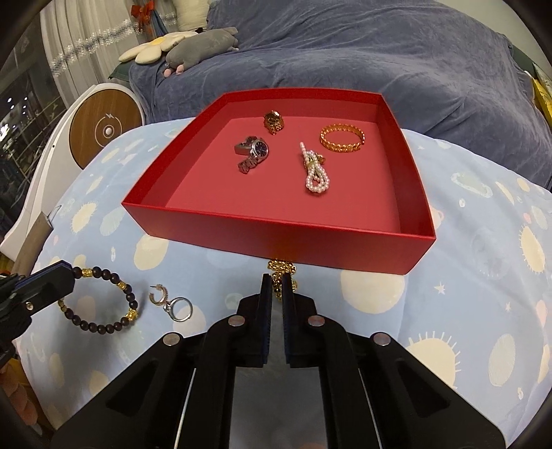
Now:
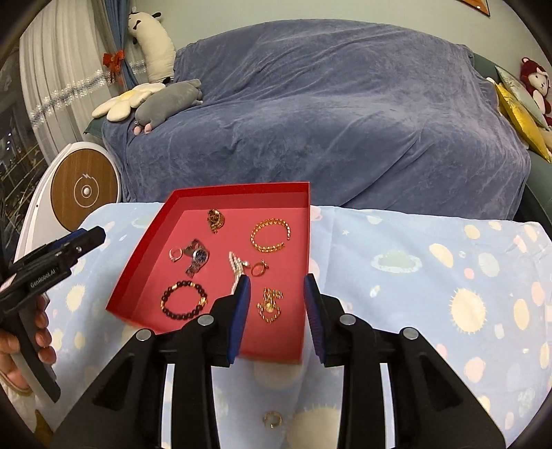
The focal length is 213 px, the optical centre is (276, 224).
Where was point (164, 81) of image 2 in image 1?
[196, 31]
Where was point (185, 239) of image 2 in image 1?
[236, 139]
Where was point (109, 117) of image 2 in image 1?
[137, 60]
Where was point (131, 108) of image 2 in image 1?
[162, 51]
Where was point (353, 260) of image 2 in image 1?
[434, 171]
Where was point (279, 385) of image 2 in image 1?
[376, 306]
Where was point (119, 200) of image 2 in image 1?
hidden
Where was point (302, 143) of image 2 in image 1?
[348, 88]
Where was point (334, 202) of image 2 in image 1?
hidden
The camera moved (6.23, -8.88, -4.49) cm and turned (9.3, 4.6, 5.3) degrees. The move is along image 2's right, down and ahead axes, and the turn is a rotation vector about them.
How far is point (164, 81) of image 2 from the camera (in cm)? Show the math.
In image 1: (196, 31)
Lens distortion: too large to triangulate
Estimated depth ≈ 123.5 cm
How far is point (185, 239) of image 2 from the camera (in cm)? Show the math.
In image 1: (236, 139)
Lens distortion: too large to triangulate
Estimated depth ≈ 32.8 cm
